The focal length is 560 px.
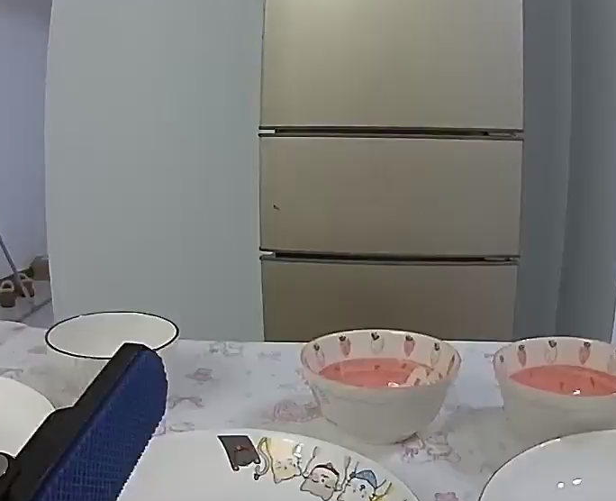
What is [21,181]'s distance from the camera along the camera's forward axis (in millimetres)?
3253

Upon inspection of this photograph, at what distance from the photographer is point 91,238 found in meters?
1.792

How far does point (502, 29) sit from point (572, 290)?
0.798 meters

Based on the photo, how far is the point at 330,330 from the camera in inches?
44.48

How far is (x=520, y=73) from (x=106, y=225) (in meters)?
1.375

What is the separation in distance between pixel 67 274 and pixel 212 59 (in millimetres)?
903

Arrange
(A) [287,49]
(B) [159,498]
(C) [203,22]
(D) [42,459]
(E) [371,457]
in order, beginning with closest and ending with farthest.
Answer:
(D) [42,459], (B) [159,498], (E) [371,457], (A) [287,49], (C) [203,22]

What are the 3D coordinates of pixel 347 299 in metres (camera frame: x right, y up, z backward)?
(0.077, -0.099, -1.109)

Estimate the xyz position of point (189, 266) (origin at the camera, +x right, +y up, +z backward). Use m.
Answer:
(-0.381, -0.055, -1.749)

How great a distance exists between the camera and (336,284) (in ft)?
3.632

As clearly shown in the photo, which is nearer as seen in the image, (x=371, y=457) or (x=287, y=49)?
(x=371, y=457)

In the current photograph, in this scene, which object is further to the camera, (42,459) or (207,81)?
(207,81)

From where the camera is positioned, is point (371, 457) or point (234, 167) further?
point (234, 167)

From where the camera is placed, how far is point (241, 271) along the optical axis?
1722mm

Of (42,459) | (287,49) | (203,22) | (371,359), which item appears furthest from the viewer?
(203,22)

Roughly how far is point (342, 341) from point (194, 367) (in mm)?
165

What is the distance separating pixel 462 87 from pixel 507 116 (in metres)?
0.104

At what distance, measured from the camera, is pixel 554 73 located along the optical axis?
1431 millimetres

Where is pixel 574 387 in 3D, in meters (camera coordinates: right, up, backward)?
(0.214, -0.118, -0.408)

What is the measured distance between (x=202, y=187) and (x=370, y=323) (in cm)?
80.9

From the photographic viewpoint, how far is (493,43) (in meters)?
0.963

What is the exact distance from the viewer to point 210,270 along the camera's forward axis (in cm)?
174.0

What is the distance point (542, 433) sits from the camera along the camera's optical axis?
0.348m
